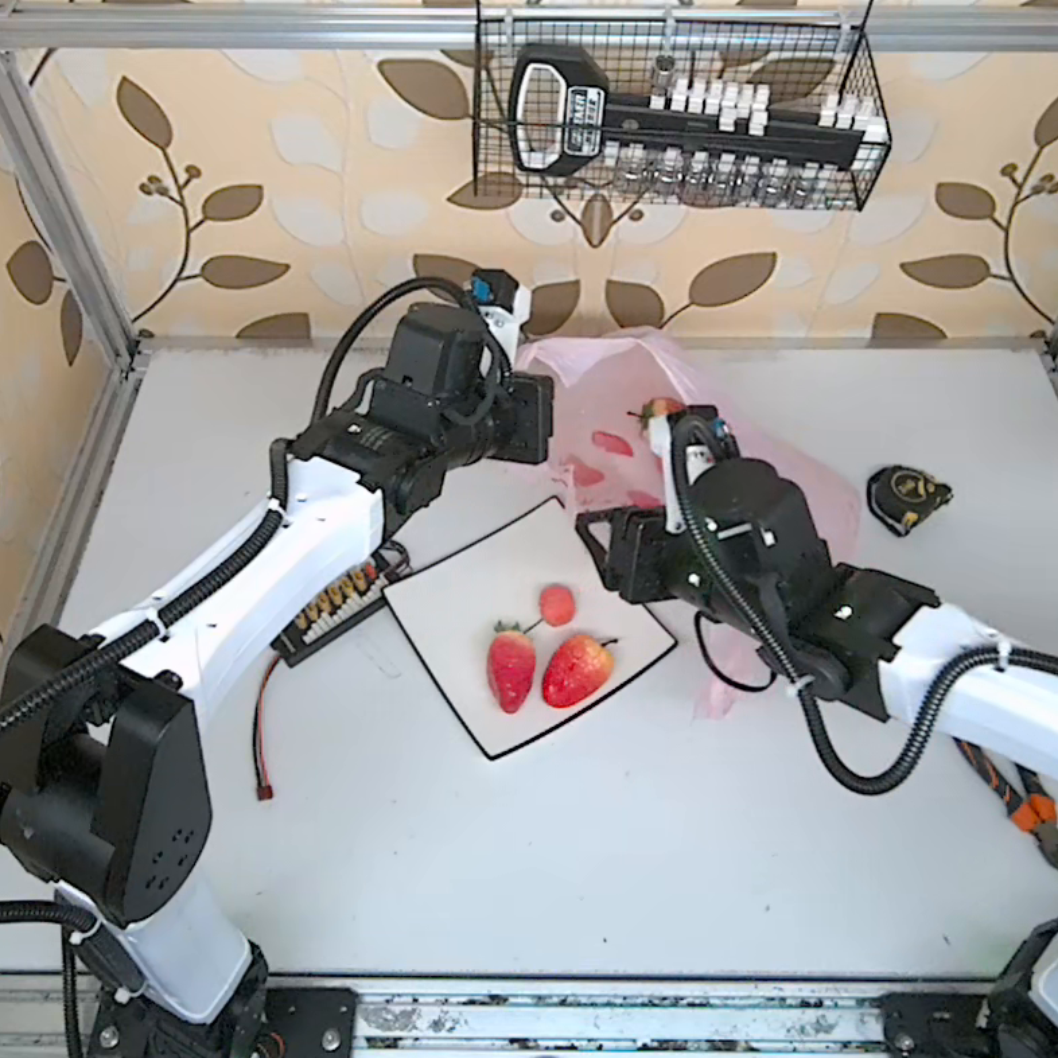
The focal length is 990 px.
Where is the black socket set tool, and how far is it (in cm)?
(564, 109), 85.6 cm
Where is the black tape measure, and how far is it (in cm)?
(901, 496), 104.5 cm
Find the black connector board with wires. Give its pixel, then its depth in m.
(358, 596), 0.997 m
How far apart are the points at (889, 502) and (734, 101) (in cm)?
46.2
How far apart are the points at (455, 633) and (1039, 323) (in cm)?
84.1
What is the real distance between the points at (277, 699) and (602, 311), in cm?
59.9
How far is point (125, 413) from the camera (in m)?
1.187
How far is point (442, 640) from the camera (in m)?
0.949
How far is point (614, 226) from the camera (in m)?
1.133
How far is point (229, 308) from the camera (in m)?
1.241
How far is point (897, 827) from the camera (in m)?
0.861
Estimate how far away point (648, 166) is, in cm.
90.0
